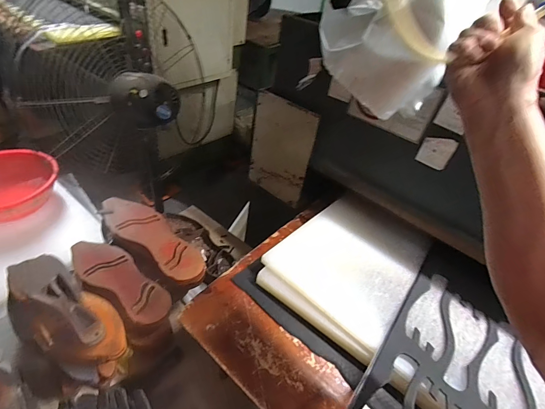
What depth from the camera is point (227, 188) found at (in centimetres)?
236.1

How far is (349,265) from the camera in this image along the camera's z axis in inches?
24.35

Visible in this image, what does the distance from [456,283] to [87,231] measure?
1.303 meters

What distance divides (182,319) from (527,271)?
47.0 cm

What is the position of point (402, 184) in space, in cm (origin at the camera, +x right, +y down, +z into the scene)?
(26.0, -4.0, 65.9)

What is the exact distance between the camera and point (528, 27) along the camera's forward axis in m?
0.344

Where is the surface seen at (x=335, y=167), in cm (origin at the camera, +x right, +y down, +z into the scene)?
(14.2, -8.4, 73.4)

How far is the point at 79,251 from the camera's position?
67.7 centimetres

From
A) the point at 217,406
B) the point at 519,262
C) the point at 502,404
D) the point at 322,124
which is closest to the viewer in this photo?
the point at 519,262

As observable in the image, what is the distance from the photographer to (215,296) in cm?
58.0

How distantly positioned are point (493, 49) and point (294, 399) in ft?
1.669

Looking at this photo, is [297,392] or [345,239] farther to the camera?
[345,239]

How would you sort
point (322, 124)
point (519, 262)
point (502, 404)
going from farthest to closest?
point (322, 124), point (502, 404), point (519, 262)

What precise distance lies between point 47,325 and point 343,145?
0.680 m

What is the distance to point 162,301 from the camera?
24.03 inches

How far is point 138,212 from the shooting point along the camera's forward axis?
81.3 centimetres

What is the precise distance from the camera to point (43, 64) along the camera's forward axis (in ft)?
4.991

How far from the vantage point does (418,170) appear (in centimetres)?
62.6

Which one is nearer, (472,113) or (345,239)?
(472,113)

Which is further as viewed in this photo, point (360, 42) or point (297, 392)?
point (360, 42)

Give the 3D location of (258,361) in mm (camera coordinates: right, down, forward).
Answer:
(-24, 251, 509)

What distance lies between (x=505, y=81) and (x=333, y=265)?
39.7 cm

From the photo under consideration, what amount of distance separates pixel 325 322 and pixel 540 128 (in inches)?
15.47
